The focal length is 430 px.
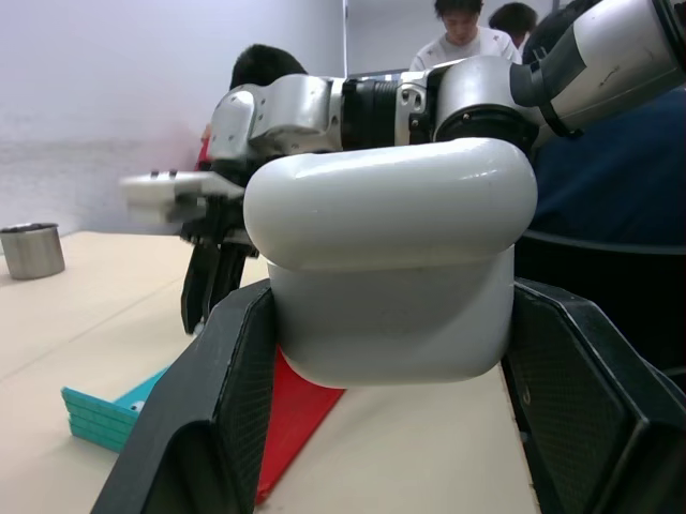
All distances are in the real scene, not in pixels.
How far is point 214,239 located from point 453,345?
0.241 metres

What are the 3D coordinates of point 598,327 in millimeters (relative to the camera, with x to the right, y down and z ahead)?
(42, 12, 69)

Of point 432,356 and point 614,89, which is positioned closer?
point 432,356

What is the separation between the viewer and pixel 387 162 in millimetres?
76

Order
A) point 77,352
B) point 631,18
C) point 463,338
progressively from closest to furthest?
point 463,338
point 631,18
point 77,352

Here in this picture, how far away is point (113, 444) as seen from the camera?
0.266m

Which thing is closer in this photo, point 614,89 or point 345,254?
point 345,254

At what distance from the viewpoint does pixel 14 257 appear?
631 millimetres

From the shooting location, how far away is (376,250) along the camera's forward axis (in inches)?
3.03

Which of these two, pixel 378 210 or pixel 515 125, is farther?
pixel 515 125

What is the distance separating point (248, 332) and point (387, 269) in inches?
1.13

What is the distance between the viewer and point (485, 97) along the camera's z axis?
275mm

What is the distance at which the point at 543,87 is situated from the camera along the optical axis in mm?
272

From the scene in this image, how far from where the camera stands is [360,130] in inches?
12.16

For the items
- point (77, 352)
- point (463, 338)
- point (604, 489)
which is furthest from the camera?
point (77, 352)

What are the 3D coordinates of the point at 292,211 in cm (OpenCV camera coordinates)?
(-0.9, -0.8, 7.6)

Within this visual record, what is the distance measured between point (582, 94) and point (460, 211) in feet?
0.801

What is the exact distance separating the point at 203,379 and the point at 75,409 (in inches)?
10.79

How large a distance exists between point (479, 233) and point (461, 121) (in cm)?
22.8

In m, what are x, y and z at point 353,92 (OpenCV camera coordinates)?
(0.007, -0.121, 0.308)

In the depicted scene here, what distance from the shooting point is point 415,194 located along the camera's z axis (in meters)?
0.073

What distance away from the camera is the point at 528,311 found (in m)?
0.082

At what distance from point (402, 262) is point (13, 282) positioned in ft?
2.431
